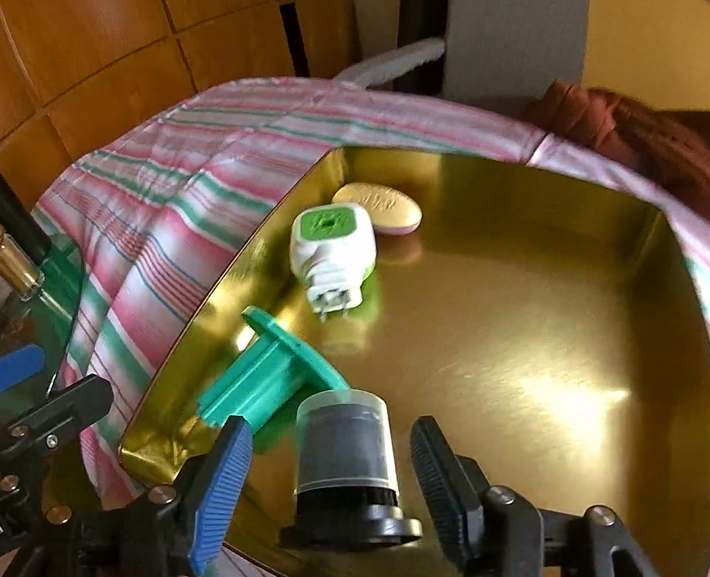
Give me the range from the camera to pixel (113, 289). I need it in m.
0.290 m.
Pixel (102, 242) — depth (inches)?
13.4 in.
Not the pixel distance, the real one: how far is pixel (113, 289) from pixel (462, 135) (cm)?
40.2 cm.
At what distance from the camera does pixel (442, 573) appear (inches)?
5.0 in.
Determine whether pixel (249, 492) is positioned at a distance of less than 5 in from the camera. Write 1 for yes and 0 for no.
0
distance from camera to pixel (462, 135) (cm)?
38.3 cm.
